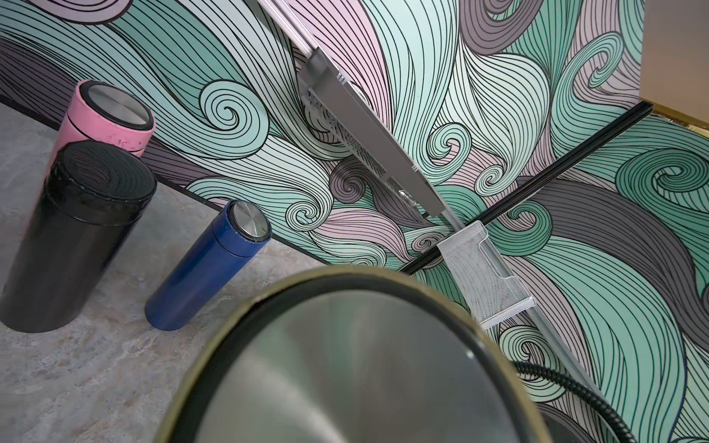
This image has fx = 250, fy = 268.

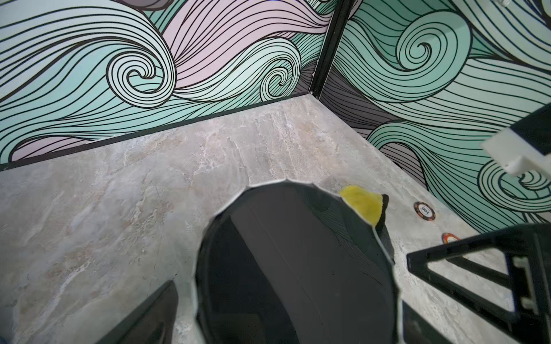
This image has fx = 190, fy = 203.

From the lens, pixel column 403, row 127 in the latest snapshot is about 48.8 centimetres away.
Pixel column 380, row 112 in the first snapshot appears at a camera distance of 56.5 centimetres.
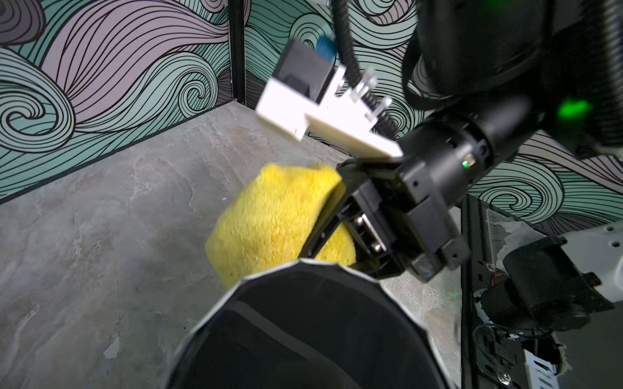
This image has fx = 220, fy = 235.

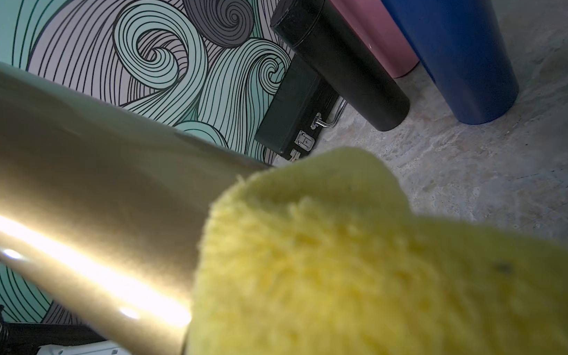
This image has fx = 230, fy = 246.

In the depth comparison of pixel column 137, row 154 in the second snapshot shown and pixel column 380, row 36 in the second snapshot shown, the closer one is pixel column 137, row 154 in the second snapshot shown.
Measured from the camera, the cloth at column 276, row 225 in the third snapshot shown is 12.7 centimetres away.
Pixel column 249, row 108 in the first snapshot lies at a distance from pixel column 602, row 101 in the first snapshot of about 90.7 centimetres.
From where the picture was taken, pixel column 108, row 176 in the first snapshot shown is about 20.8 centimetres away.
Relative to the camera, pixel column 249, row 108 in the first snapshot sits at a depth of 50.7 centimetres.
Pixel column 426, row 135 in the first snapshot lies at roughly 62.7 centimetres from the camera.
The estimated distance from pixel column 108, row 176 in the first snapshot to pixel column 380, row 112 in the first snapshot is 49.3 centimetres.
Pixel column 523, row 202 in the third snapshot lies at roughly 52.4 centimetres from the camera.
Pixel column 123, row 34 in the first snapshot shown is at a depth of 39.4 centimetres.
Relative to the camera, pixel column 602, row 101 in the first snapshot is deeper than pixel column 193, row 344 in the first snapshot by 27.7 centimetres.
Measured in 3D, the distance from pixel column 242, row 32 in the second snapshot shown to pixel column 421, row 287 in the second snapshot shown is 54.6 centimetres.
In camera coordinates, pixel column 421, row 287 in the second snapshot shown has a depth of 29.3 centimetres.
